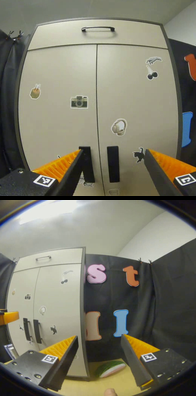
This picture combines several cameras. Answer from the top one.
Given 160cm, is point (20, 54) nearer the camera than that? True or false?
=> true
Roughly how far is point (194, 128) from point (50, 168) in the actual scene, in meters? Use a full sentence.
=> The real-world distance between point (194, 128) and point (50, 168) is approximately 0.716m.
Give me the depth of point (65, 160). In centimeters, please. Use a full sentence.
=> From where the picture was taken, point (65, 160) is about 11.4cm away.
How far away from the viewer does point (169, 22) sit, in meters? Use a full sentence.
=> From the lens, point (169, 22) is about 1.397m away.
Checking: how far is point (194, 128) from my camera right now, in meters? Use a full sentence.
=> From where the picture was taken, point (194, 128) is about 0.495m away.
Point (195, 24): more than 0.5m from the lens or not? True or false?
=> true
